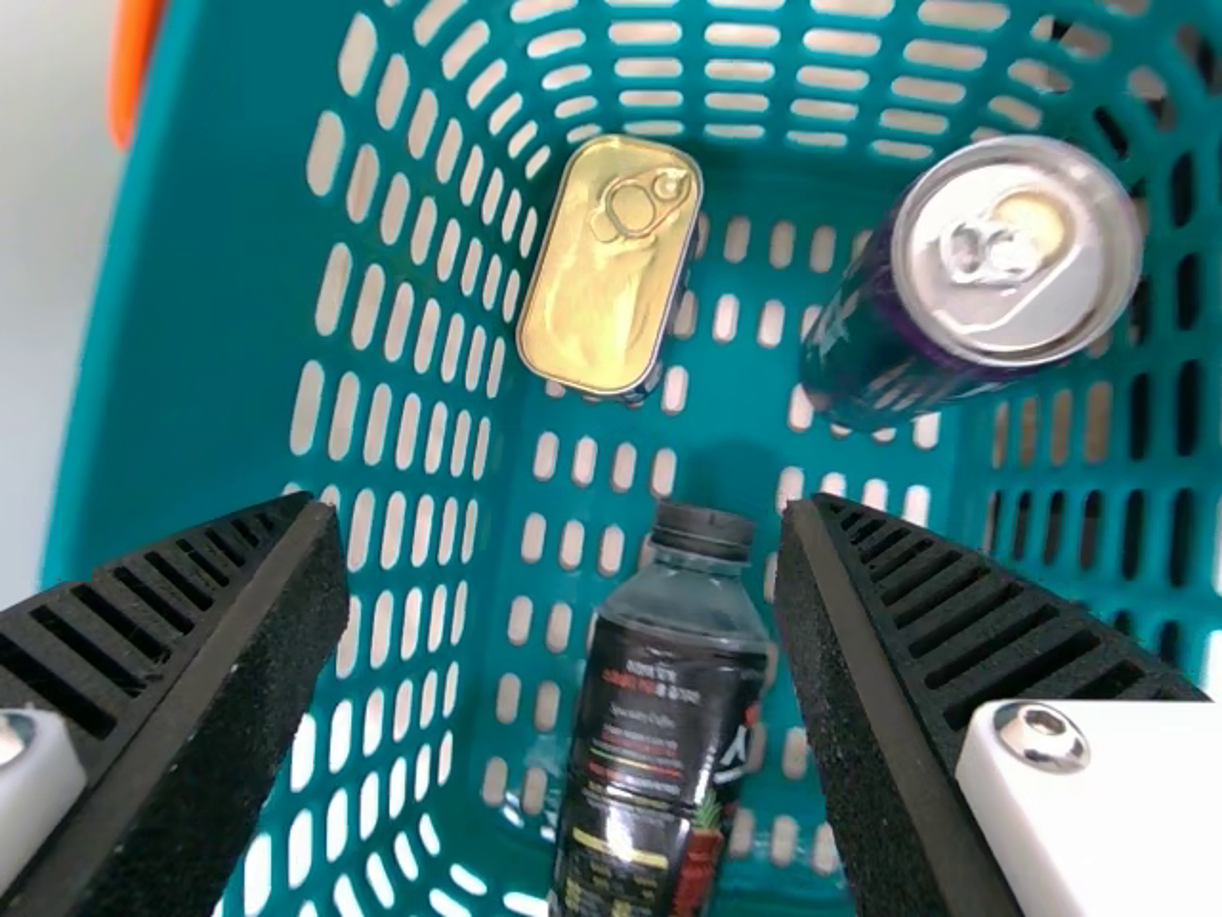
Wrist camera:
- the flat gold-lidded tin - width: 5.6 cm
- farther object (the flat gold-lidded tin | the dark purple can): The flat gold-lidded tin
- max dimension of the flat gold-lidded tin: 10.2 cm
